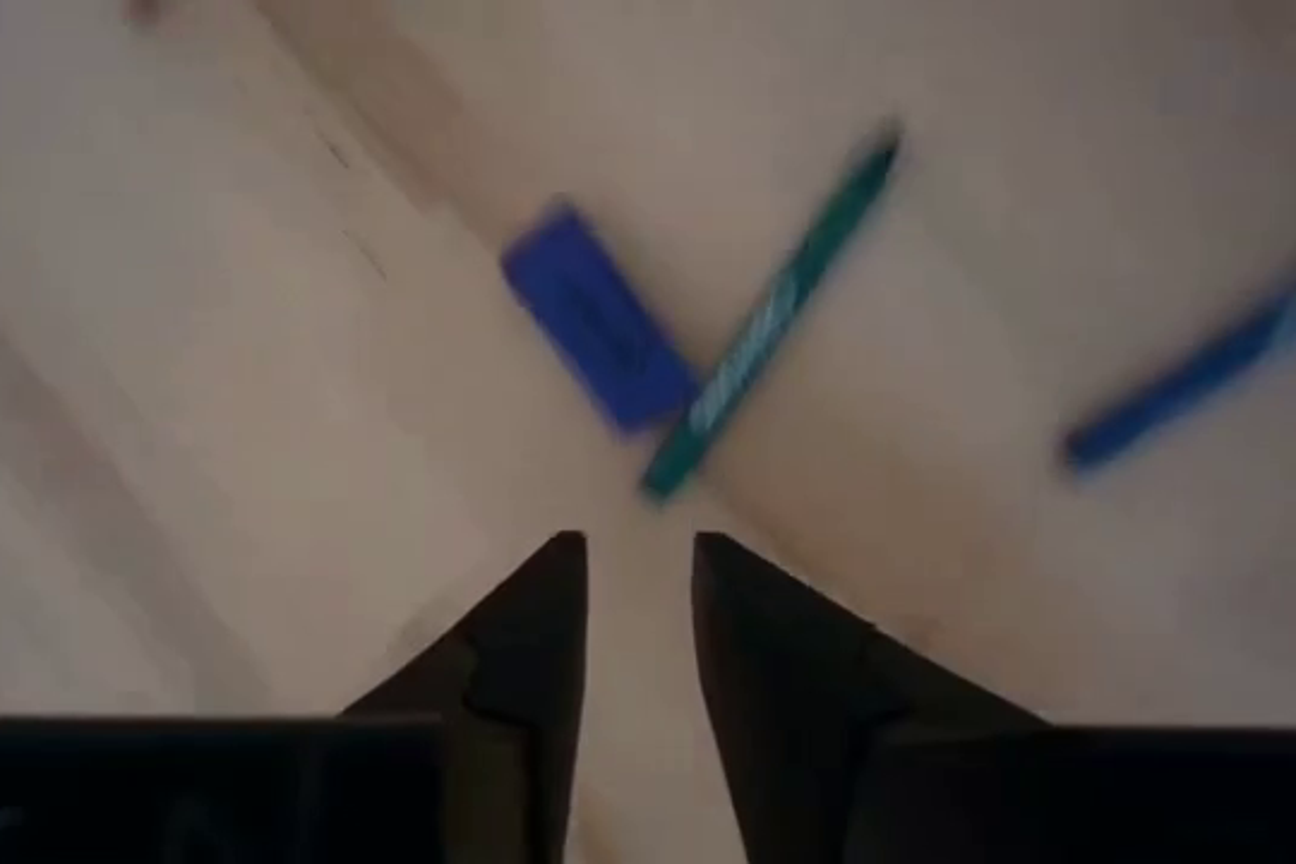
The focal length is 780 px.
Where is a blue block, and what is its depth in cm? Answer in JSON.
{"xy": [598, 322], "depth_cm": 16.9}
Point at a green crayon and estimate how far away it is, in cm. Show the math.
Pixel: (774, 313)
Opposite edges: (651, 498), (899, 130)
Apparent span = sqrt((899 - 651)**2 + (498 - 130)**2) = 444 px
Physical span ~ 9.1 cm
Distance from the camera = focal length * physical span / apparent span = 780 * 9.1 / 444 = 16.0 cm
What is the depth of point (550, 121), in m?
0.172
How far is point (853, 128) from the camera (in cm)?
15.7
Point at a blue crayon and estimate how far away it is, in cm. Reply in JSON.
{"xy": [1201, 361], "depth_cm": 14.3}
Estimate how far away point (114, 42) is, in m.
0.199
